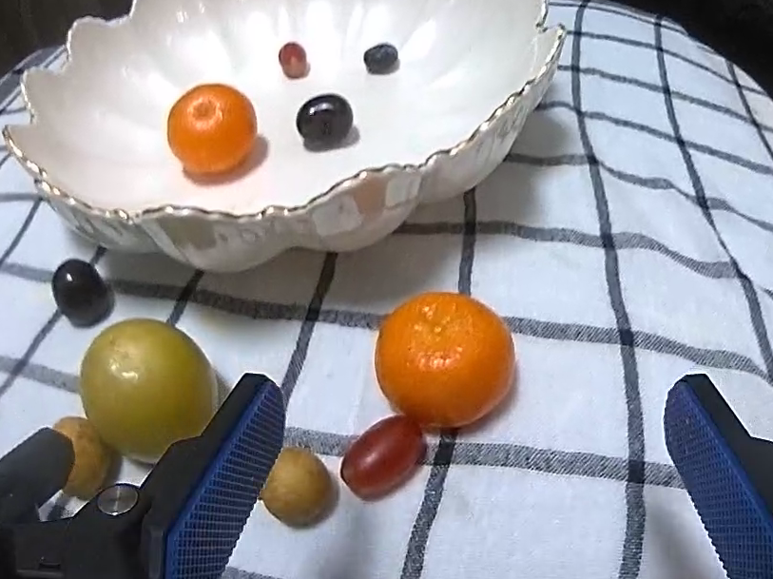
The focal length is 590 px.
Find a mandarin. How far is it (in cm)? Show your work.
Position in the image: (442, 349)
Edges: (375, 360), (513, 360)
Span in the image = 513 - 375 = 138 px
Real span ≈ 4.3 cm
Depth = focal length × real span / span in the image = 590 × 4.3 / 138 = 18.4 cm
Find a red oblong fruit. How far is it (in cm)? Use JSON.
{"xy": [383, 456], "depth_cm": 16.3}
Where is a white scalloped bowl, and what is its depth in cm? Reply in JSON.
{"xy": [478, 48], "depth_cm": 32.8}
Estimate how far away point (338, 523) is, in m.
0.157
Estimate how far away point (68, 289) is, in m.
0.201
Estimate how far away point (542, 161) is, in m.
0.290
